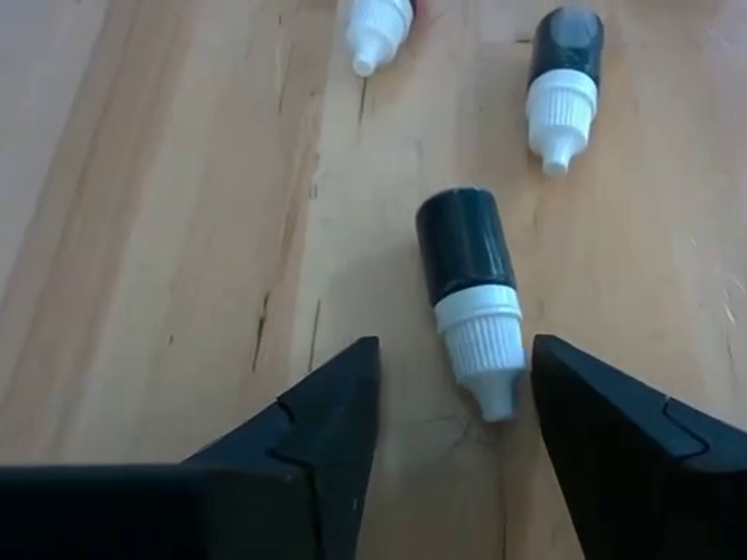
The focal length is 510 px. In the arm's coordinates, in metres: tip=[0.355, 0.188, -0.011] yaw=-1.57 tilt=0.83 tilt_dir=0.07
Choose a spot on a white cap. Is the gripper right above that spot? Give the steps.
White cap: at (481, 330)
Spot straight below the gripper: (468, 363)
Offset right in the picture ≈ 0.003 m
Offset up in the picture ≈ 0.002 m
Picture right, in the arm's axes = (cos(yaw), sin(yaw)) = (cos(-1.57), sin(-1.57)) = (0.001, -1.000)
Picture up, in the arm's axes = (-sin(yaw), cos(yaw)) = (1.000, 0.001)
Move = offset right × picture right + offset up × picture up = 0.003 × (0.001, -1.000) + 0.002 × (1.000, 0.001) = (0.002, -0.003) m
Goal = tip + move = (0.355, 0.188) + (0.002, -0.003) = (0.357, 0.185) m
Distance to move = √(0.002² + (-0.003)²) = 0.004 m
Lined up (within 0.02 m)? 0.004 < 0.02, so yes
